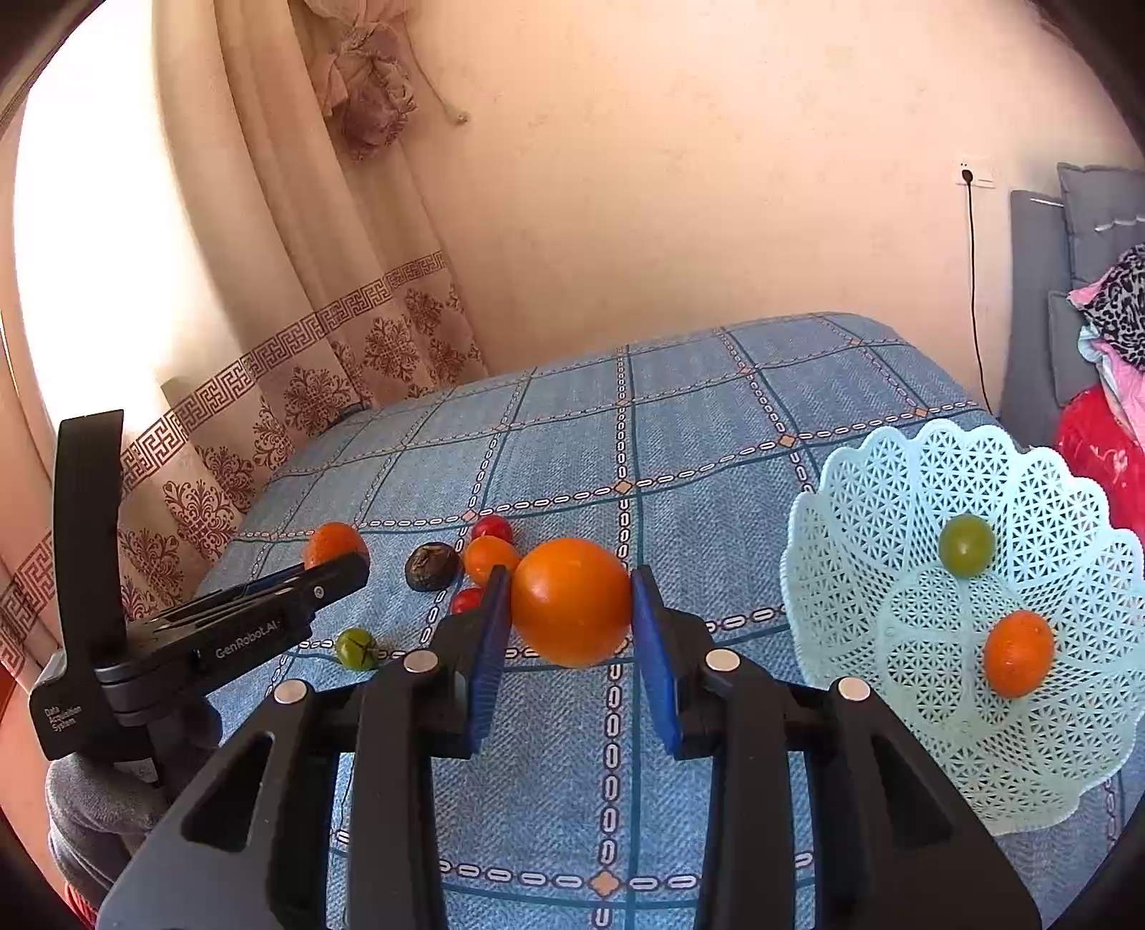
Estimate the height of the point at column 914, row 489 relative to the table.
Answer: 30mm
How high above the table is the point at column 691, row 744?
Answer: 127mm
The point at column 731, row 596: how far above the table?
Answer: 0mm
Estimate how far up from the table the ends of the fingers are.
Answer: 101mm
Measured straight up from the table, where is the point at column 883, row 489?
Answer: 34mm
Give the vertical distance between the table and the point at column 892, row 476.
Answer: 38mm
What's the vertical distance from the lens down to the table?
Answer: 203mm
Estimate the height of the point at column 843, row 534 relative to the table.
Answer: 33mm
